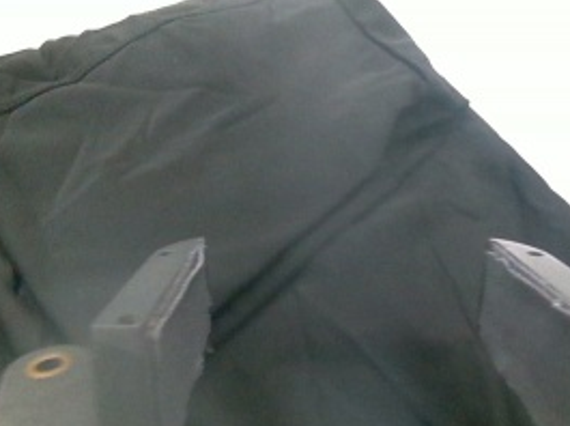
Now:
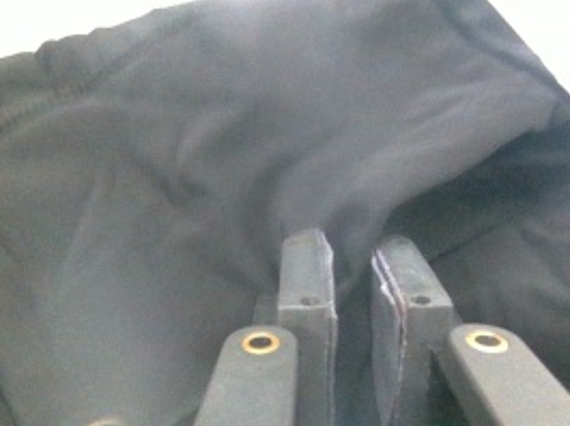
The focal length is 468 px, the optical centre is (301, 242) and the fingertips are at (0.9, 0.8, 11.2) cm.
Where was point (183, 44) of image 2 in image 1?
[152, 43]
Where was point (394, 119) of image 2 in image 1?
[308, 99]
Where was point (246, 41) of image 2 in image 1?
[200, 42]
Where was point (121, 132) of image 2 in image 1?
[104, 107]
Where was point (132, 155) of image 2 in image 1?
[111, 124]
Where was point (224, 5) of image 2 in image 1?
[185, 11]
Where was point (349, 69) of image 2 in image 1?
[276, 62]
